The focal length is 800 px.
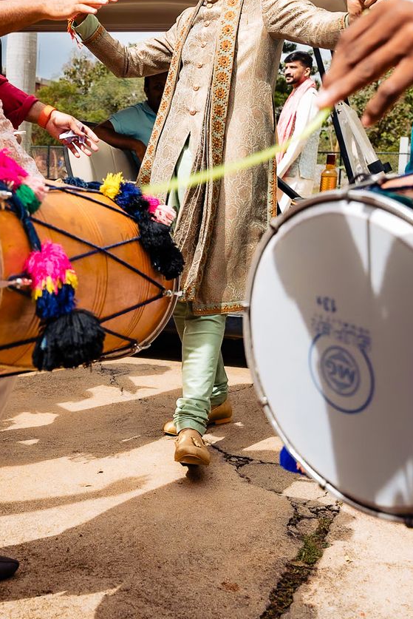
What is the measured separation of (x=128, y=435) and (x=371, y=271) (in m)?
2.35

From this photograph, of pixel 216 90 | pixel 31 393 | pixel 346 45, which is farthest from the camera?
pixel 31 393

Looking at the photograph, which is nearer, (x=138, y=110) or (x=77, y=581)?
(x=77, y=581)

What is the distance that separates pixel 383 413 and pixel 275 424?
24cm

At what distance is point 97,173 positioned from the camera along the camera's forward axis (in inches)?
209

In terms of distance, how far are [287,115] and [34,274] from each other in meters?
4.59

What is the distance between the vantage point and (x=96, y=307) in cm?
181

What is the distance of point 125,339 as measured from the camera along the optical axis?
76.9 inches

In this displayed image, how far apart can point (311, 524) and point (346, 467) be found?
51.2 inches

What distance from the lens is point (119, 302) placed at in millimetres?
1899

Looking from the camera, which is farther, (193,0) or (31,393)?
(193,0)

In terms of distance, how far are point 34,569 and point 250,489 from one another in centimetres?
85

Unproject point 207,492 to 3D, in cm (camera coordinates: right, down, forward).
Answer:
(0, 61, 275)

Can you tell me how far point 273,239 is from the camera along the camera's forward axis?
131 cm

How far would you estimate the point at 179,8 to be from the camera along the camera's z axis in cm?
513

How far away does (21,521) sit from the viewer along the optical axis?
2.52m

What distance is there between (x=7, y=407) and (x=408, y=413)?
2812 millimetres

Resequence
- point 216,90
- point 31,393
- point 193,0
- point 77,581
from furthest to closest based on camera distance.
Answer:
point 193,0 → point 31,393 → point 216,90 → point 77,581

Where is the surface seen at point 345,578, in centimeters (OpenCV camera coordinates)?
(36, 70, 217)

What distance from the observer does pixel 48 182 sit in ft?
6.16

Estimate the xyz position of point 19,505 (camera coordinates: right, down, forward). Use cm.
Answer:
(-61, 64, 264)

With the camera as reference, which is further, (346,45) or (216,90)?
(216,90)

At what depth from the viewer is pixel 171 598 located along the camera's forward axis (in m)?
2.06
